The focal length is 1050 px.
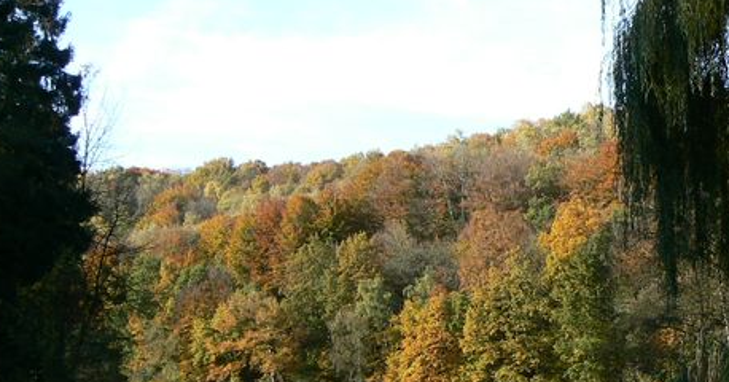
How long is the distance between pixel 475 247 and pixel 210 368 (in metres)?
17.9

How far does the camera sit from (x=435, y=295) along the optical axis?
62.5 metres

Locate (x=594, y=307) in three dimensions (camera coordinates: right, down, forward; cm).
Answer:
(1128, 573, 5082)

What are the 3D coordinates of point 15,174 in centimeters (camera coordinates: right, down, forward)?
(-747, -34, 2346)

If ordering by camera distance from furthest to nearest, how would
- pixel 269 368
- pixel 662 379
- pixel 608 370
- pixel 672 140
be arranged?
pixel 269 368 > pixel 608 370 > pixel 662 379 > pixel 672 140

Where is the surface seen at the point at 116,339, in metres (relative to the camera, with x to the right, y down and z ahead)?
(-8.05, 4.88, 35.10)

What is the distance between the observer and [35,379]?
26.3 meters

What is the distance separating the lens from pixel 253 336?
211 ft

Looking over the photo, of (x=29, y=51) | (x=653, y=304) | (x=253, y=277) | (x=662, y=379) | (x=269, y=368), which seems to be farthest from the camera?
(x=253, y=277)

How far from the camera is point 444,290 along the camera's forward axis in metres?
64.3

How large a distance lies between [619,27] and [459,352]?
48.0 meters

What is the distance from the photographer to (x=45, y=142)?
26262 millimetres

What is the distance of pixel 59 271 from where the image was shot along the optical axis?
30.6 m

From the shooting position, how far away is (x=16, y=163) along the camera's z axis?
23.9 meters

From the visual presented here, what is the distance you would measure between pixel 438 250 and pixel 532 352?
16.9m

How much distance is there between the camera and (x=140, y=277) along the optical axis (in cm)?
6213

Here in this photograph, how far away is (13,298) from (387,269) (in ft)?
158

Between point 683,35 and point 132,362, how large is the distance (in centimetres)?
5960

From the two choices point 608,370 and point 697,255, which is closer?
point 697,255

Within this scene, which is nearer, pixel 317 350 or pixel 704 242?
pixel 704 242

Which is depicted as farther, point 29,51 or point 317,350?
point 317,350

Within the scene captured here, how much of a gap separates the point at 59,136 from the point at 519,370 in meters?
32.6

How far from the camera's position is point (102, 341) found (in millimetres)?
34565
